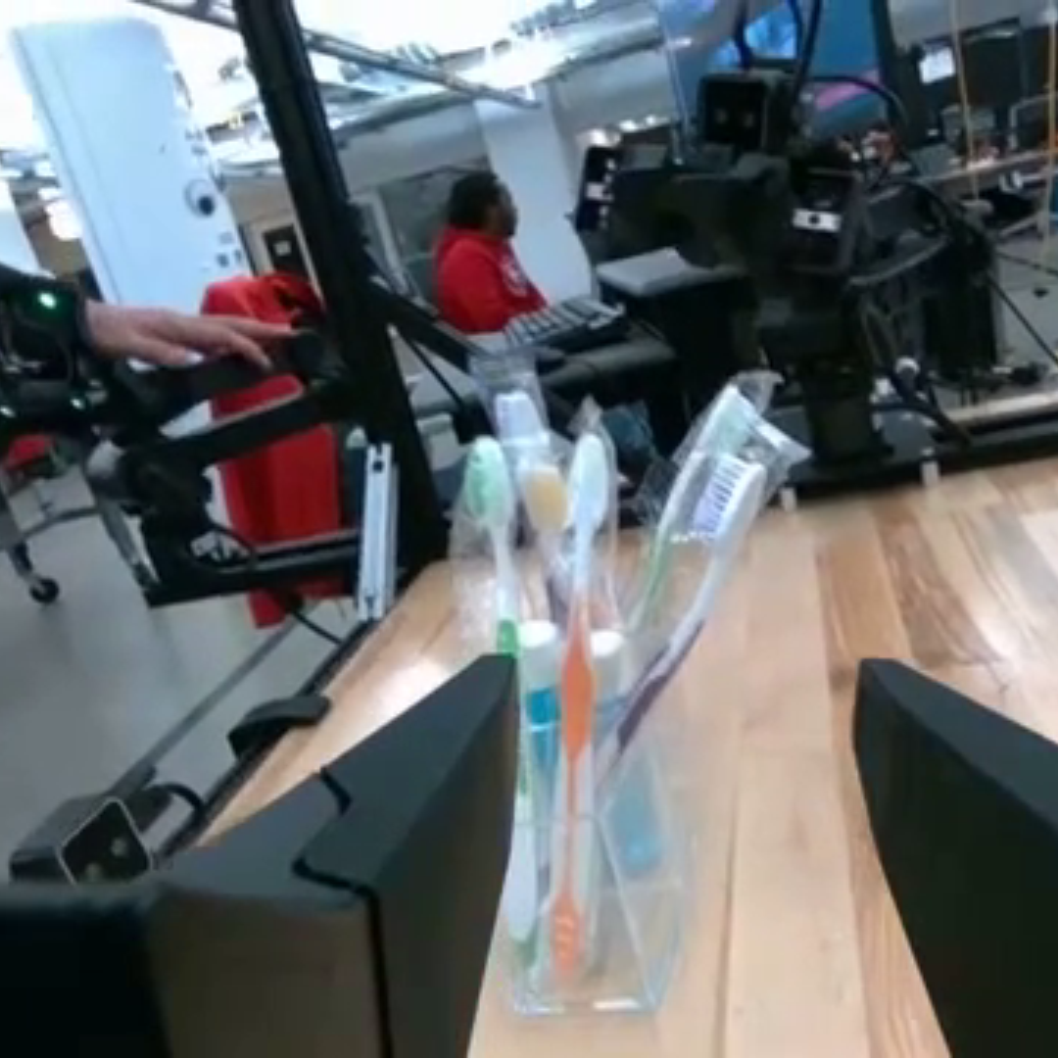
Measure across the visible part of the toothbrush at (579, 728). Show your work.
Real size ≈ 19.1 cm
Edges: (567, 980), (593, 437)
Size in pixels = √((593 - 567)² + (980 - 437)²) = 544 px
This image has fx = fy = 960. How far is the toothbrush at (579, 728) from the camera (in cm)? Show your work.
Distance from the camera = focal length · real size / size in pixels = 960 · 19.1 / 544 = 33.7 cm
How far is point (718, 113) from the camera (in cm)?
58.3
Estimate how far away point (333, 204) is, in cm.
72.9
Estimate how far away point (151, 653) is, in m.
3.31
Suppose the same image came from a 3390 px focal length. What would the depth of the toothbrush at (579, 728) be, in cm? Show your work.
Distance from the camera = focal length · real size / size in pixels = 3390 · 19.1 / 544 = 119.0 cm
